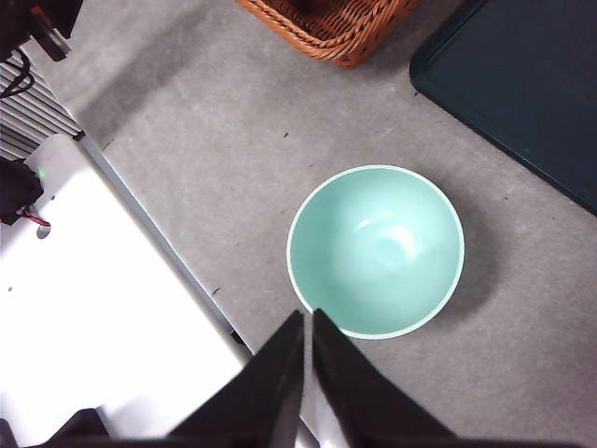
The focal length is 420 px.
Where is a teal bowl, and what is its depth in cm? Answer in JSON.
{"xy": [376, 245], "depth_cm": 32.9}
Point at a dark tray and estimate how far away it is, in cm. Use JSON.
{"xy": [508, 65], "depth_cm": 34.3}
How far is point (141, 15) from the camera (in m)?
0.514
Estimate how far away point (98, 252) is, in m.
0.425
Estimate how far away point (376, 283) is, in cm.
31.9
